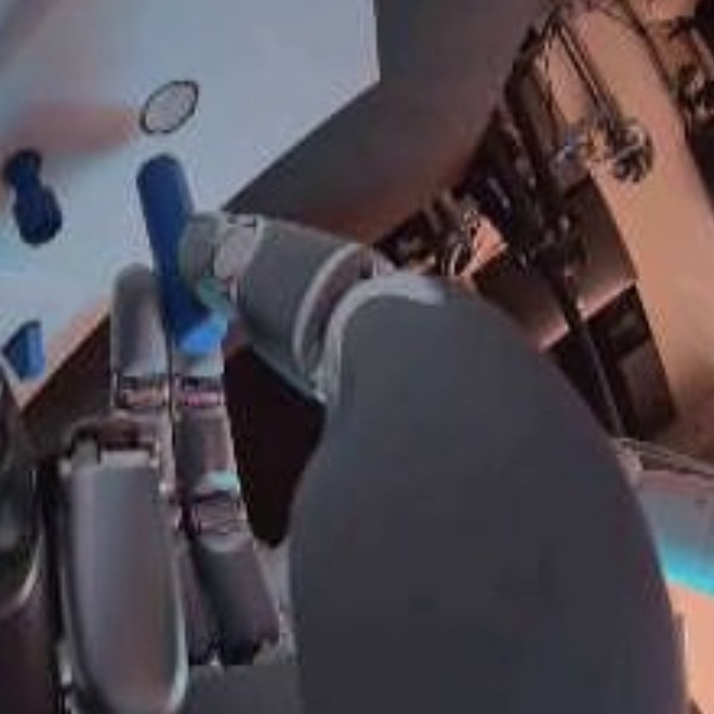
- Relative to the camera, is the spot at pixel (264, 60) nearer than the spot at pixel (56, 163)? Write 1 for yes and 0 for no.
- 0
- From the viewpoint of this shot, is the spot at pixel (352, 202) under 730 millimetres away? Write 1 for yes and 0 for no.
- 1
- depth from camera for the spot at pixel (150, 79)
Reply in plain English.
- The camera is 116 millimetres from the spot at pixel (150, 79).
